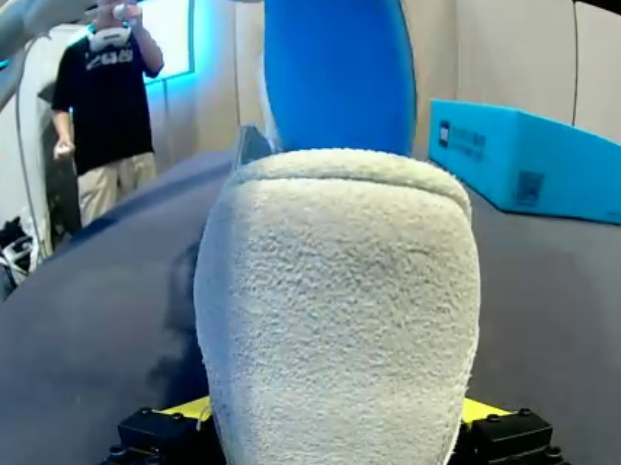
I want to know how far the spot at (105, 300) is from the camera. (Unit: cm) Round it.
About 22 centimeters
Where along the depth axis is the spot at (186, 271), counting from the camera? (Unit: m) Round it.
About 0.26 meters
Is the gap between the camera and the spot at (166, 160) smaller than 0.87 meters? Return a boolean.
False
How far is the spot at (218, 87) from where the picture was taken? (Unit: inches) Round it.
About 70 inches
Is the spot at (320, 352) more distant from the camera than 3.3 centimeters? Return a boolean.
True
